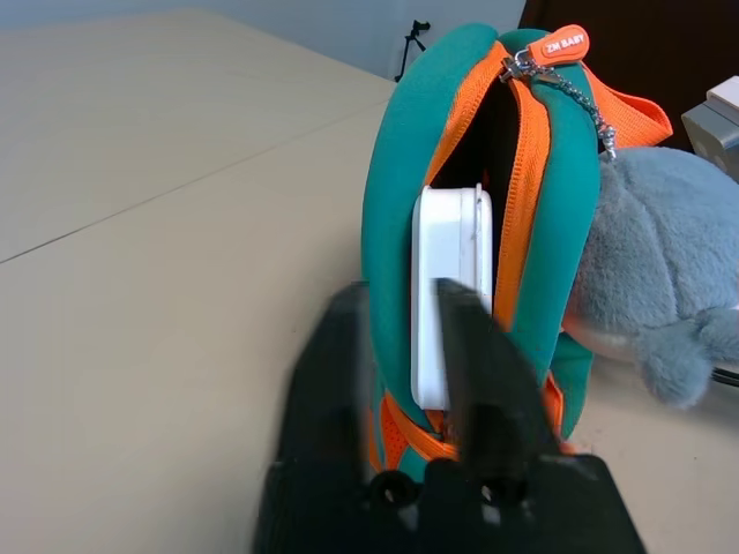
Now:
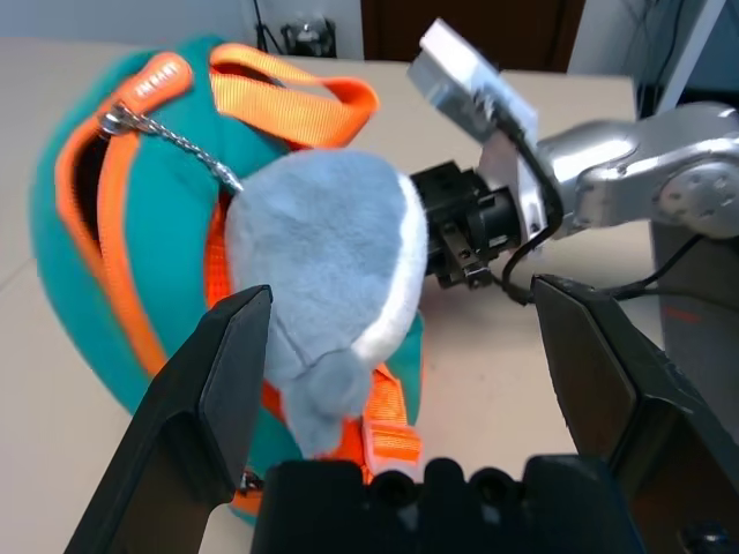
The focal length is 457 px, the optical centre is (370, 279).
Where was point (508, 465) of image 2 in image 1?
hidden
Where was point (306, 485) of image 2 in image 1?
on the gripper
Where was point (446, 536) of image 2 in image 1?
on the gripper
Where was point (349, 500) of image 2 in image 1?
on the gripper
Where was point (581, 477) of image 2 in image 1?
on the gripper
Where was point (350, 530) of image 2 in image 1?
on the gripper
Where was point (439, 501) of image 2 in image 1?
on the gripper
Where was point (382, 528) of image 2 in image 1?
on the gripper
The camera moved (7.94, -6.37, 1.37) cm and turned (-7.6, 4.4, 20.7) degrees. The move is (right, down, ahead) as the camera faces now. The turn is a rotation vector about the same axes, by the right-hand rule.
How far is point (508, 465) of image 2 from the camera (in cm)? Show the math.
Match in image 1: hidden, so can't triangulate
Depth by eye ≈ 31.0 cm
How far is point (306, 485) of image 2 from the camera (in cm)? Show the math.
Match in image 1: it moves with the camera, so can't triangulate
Depth by eye ≈ 6.8 cm
